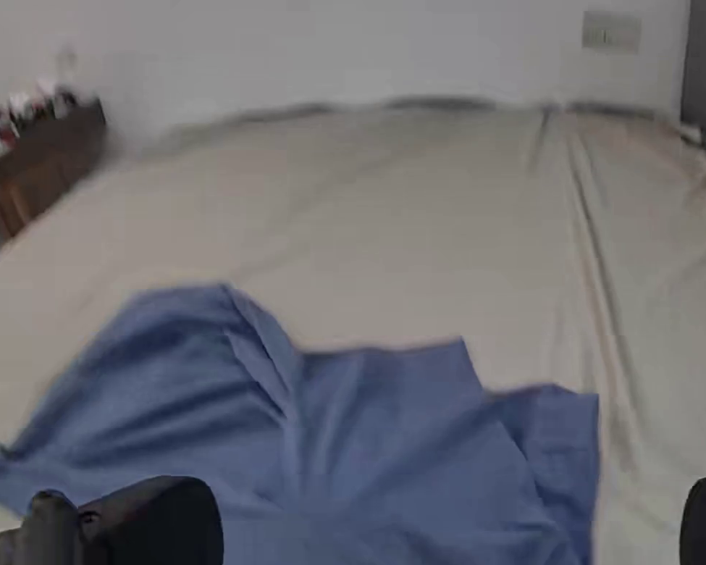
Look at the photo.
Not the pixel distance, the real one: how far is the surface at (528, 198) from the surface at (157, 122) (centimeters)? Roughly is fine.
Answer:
Estimated: 151 centimeters.
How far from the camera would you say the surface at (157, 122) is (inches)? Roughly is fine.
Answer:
That's 60 inches.
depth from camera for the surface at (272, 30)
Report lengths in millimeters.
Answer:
1200 millimeters.
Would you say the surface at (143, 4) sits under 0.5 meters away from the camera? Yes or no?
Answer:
No
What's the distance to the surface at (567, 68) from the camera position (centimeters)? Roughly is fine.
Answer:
About 101 centimeters from the camera.
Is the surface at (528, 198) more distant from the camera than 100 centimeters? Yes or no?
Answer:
No
